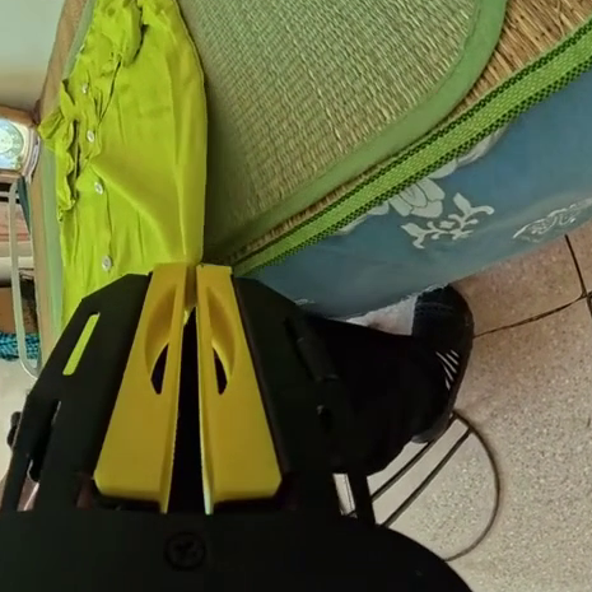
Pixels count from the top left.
Question: Nearer to camera: pixel [4, 366], or pixel [336, 55]? Tell me briefly.
Answer: The nearer one is pixel [336, 55].

Question: Nearer to camera: pixel [447, 432], or pixel [402, 71]? Tell me briefly.
Answer: The nearer one is pixel [402, 71].

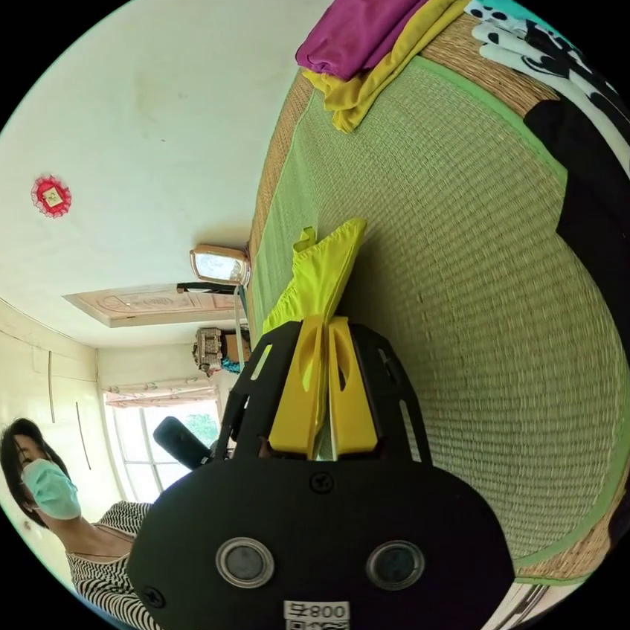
Question: Nearer to camera: pixel [163, 238], or pixel [483, 373]? Tell me briefly.
Answer: The nearer one is pixel [483, 373].

Question: Nearer to camera: pixel [456, 294], or pixel [166, 277]? Tell me briefly.
Answer: The nearer one is pixel [456, 294].

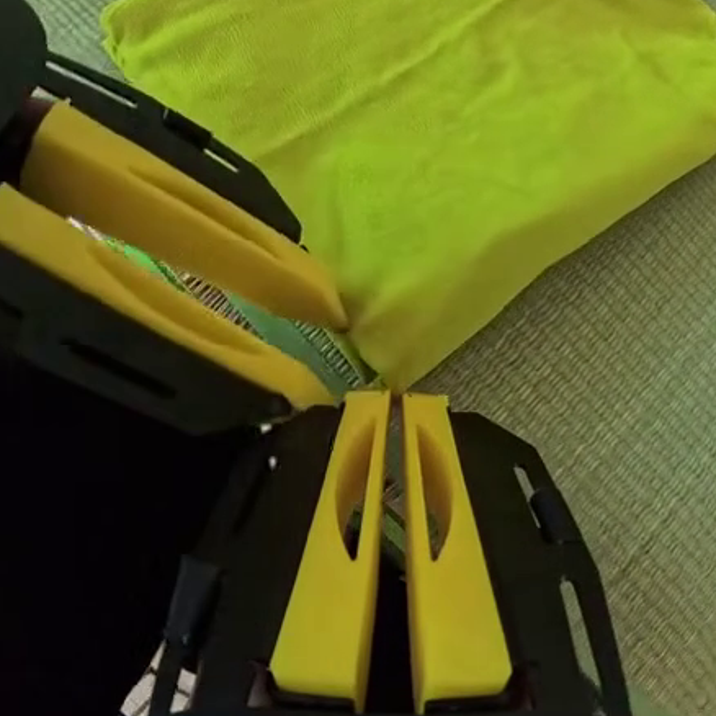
Question: Nearer to camera: pixel [244, 646], or pixel [569, 278]? Tell me briefly.
Answer: The nearer one is pixel [244, 646].

Question: Nearer to camera: pixel [376, 236], or pixel [450, 587]? Tell me briefly.
Answer: The nearer one is pixel [450, 587].

